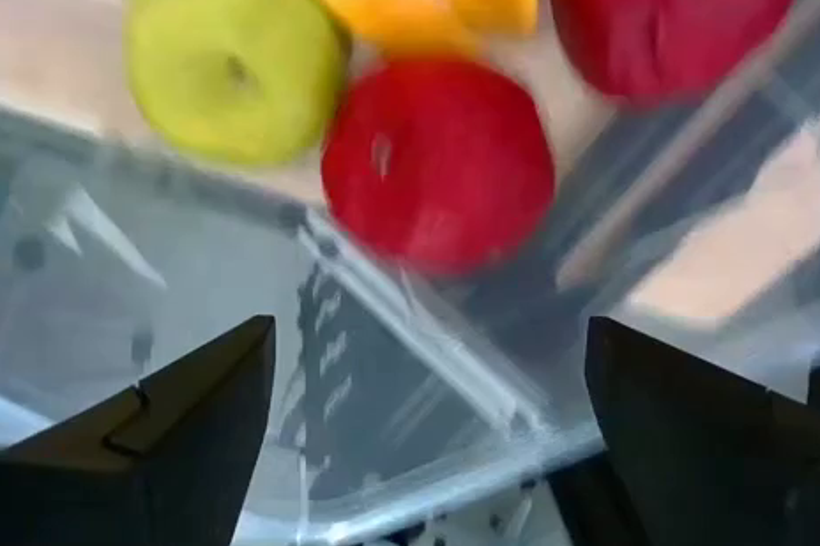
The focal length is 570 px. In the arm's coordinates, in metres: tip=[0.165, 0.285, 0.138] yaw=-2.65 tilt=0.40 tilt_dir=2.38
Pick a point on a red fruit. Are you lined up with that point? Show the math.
Red fruit: at (439, 159)
Going straight down, the gripper lands at: (385, 148)
Gap right in the image ≈ 0.014 m
Gap up in the image ≈ 0.001 m
Image right, in the arm's axes = (cos(yaw), sin(yaw)) = (cos(-2.65), sin(-2.65)) = (-0.882, -0.472)
Image up, in the arm's axes = (-sin(yaw), cos(yaw)) = (0.472, -0.882)
Move = gap right * image right + gap up * image up = 0.014 * (-0.882, -0.472) + 0.001 * (0.472, -0.882) = (-0.012, -0.007) m
Target = tip + move = (0.165, 0.285) + (-0.012, -0.007) = (0.153, 0.278) m
Length of the move = sqrt((-0.012)^2 + (-0.007)^2) = 0.014 m
Lined up (within 0.02 m)? 0.014 < 0.02, so yes
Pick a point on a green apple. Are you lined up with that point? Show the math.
Green apple: at (237, 34)
Going straight down, the gripper lands at: (385, 148)
Gap right in the image ≈ -0.036 m
Gap up in the image ≈ 0.027 m
Image right, in the arm's axes = (cos(yaw), sin(yaw)) = (cos(-2.65), sin(-2.65)) = (-0.882, -0.472)
Image up, in the arm's axes = (-sin(yaw), cos(yaw)) = (0.472, -0.882)
Move = gap right * image right + gap up * image up = -0.036 * (-0.882, -0.472) + 0.027 * (0.472, -0.882) = (0.044, -0.007) m
Target = tip + move = (0.165, 0.285) + (0.044, -0.007) = (0.209, 0.278) m
Length of the move = sqrt(0.044^2 + (-0.007)^2) = 0.045 m
Lined up (within 0.02 m)? 0.045 >= 0.02, so no
